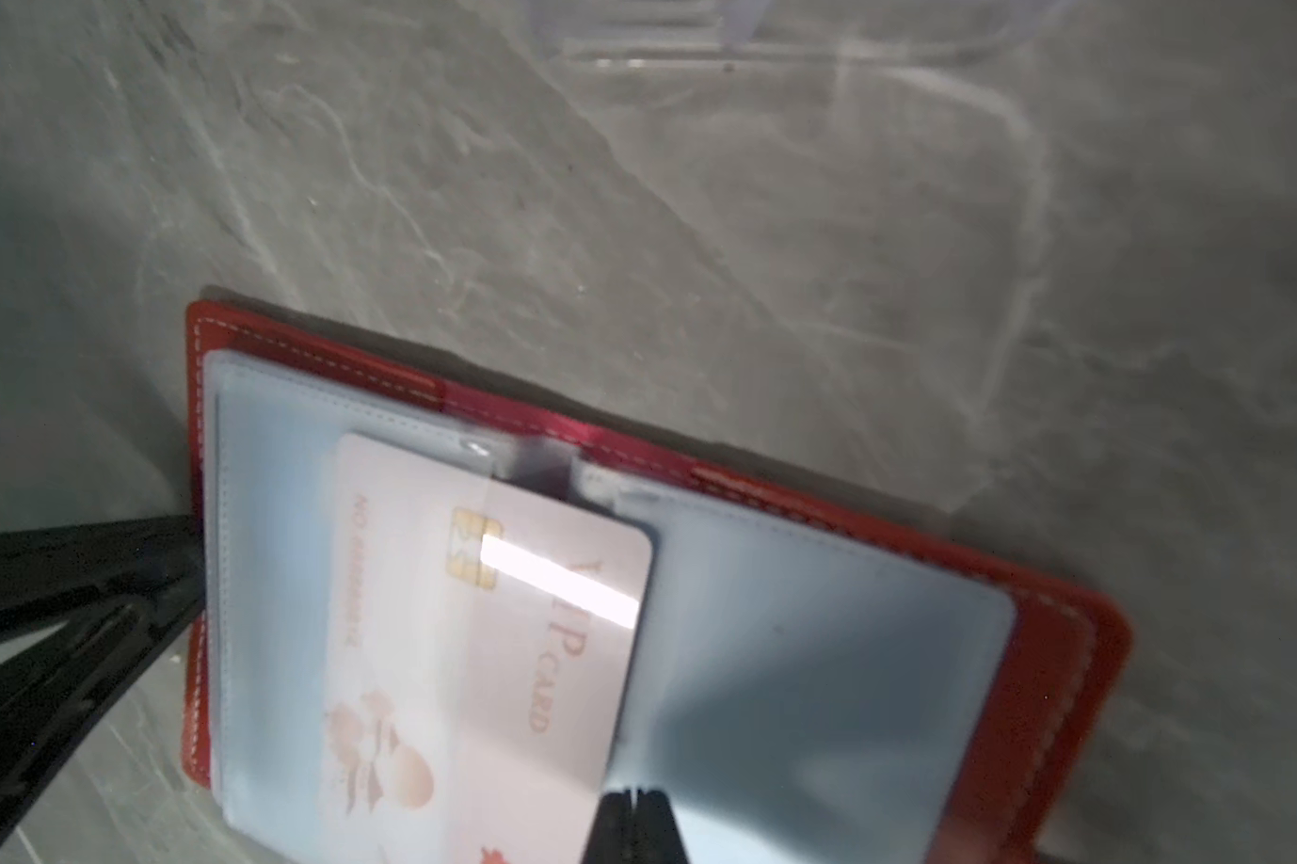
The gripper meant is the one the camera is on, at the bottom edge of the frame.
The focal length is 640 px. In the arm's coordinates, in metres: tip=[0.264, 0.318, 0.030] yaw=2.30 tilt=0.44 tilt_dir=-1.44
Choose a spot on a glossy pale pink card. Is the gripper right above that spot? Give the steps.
Glossy pale pink card: at (467, 659)
Going straight down, the gripper lands at: (646, 775)
Gap right in the picture ≈ -0.031 m
Gap up in the picture ≈ 0.015 m
Picture right, in the arm's axes = (cos(yaw), sin(yaw)) = (cos(2.30), sin(2.30)) = (-0.666, 0.746)
Picture up, in the arm's axes = (-sin(yaw), cos(yaw)) = (-0.746, -0.666)
Move = gap right × picture right + gap up × picture up = -0.031 × (-0.666, 0.746) + 0.015 × (-0.746, -0.666) = (0.009, -0.033) m
Goal = tip + move = (0.264, 0.318) + (0.009, -0.033) = (0.273, 0.285) m
Length of the move = √(0.009² + (-0.033)²) = 0.034 m
Lined up (within 0.02 m)? 0.034 ≥ 0.02, so no
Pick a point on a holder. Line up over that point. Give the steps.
Holder: at (1052, 699)
Going straight down, the gripper lands at: (646, 775)
Gap right in the picture ≈ 0.055 m
Gap up in the picture ≈ 0.022 m
Picture right, in the arm's axes = (cos(yaw), sin(yaw)) = (cos(2.30), sin(2.30)) = (-0.666, 0.746)
Picture up, in the arm's axes = (-sin(yaw), cos(yaw)) = (-0.746, -0.666)
Move = gap right × picture right + gap up × picture up = 0.055 × (-0.666, 0.746) + 0.022 × (-0.746, -0.666) = (-0.053, 0.026) m
Goal = tip + move = (0.264, 0.318) + (-0.053, 0.026) = (0.211, 0.344) m
Length of the move = √((-0.053)² + 0.026²) = 0.059 m
Lined up already (within 0.02 m)? 0.059 ≥ 0.02, so no
